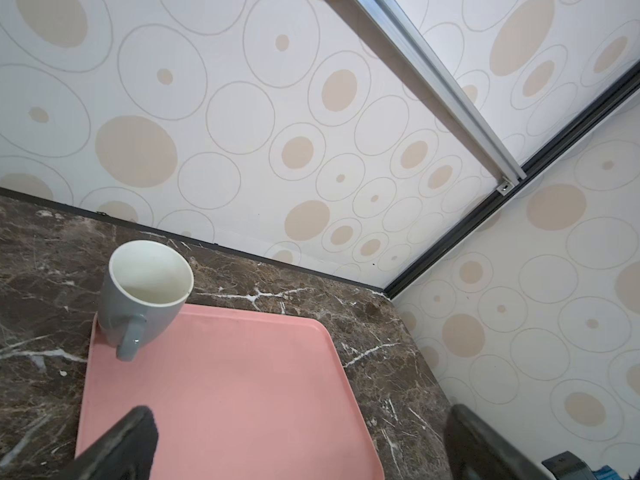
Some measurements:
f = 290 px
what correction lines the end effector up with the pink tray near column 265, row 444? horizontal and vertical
4 cm left and 26 cm down.
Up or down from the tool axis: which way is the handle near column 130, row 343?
Down.
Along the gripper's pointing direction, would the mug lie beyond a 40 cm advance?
No.
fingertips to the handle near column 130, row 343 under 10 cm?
No.
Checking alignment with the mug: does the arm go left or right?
Left.
